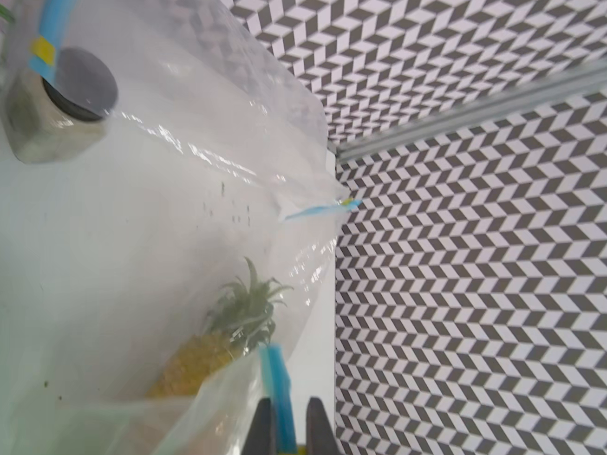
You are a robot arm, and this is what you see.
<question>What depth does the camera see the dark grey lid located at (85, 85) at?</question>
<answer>0.190 meters</answer>
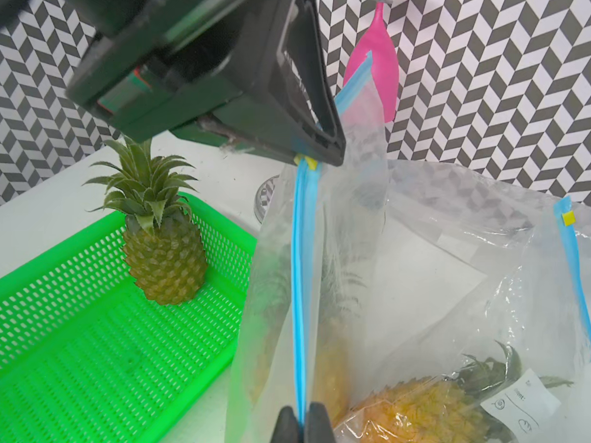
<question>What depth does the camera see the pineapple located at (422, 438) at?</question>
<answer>0.270 meters</answer>
